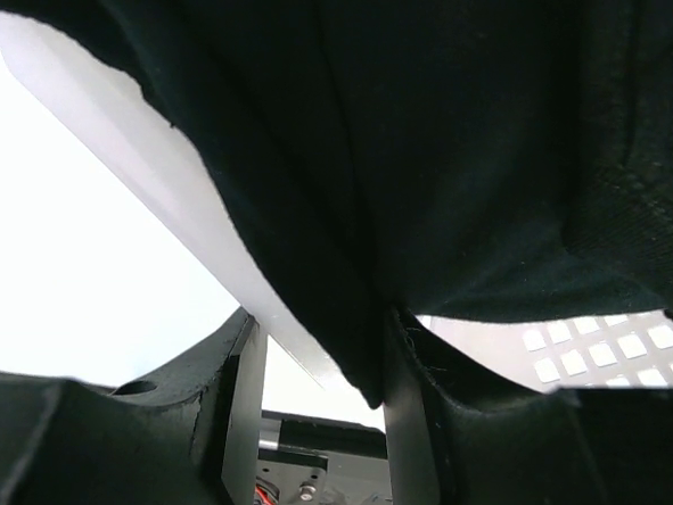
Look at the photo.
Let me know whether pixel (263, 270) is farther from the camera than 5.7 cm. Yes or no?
Yes.

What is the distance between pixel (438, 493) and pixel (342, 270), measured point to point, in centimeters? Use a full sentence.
The actual distance between pixel (438, 493) and pixel (342, 270) is close to 7.2 cm.

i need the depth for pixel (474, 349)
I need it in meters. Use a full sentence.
Pixel (474, 349) sits 0.281 m from the camera.

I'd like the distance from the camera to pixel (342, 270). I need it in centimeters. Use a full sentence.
Along the camera's viewing axis, pixel (342, 270) is 12.6 cm out.

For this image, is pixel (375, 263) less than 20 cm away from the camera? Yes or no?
Yes.

